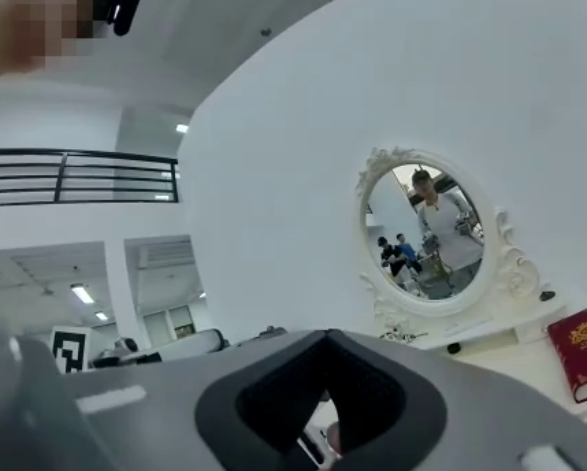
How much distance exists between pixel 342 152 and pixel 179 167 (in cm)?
256.2

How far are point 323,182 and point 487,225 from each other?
0.72m

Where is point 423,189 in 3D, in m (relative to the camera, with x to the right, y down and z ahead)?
(0.491, -0.178, 0.681)

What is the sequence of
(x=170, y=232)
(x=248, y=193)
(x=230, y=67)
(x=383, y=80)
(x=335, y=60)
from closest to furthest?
(x=383, y=80) → (x=335, y=60) → (x=248, y=193) → (x=170, y=232) → (x=230, y=67)

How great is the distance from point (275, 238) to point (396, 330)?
0.84 meters

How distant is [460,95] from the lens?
511 millimetres

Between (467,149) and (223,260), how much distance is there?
1800 mm

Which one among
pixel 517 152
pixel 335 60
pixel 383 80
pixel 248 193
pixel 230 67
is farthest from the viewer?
pixel 230 67

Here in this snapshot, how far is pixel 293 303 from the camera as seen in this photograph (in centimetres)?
118.2

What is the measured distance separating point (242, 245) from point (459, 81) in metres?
1.54

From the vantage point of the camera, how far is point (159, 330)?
18.818 ft

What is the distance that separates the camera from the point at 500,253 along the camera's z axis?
1.567 ft

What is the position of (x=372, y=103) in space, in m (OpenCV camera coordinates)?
(0.325, -0.578, 0.761)

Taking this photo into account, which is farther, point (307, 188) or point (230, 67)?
point (230, 67)

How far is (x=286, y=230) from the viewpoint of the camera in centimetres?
117.7

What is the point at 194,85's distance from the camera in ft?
11.27

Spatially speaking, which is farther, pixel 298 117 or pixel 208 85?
pixel 208 85

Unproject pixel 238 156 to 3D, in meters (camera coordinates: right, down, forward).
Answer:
(-0.422, -0.584, 1.513)

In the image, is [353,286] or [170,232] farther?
[170,232]

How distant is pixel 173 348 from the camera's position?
0.17 m

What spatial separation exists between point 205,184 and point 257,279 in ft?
3.79

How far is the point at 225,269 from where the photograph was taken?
1.77m

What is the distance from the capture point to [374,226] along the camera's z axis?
2.774 feet
